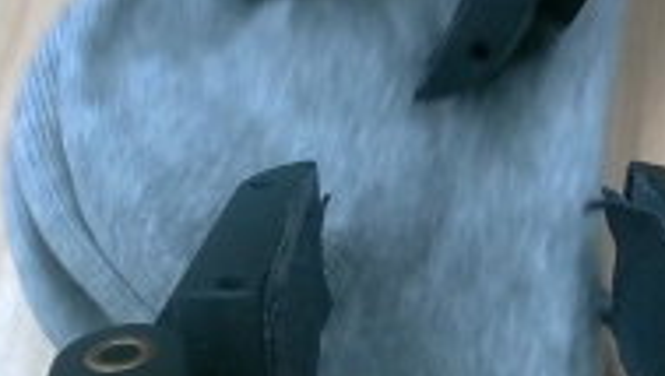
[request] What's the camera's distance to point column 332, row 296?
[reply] about 94 mm
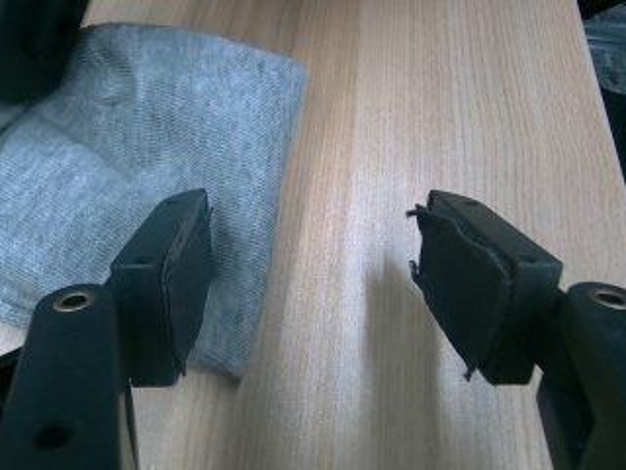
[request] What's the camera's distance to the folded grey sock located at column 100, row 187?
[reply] about 92 mm
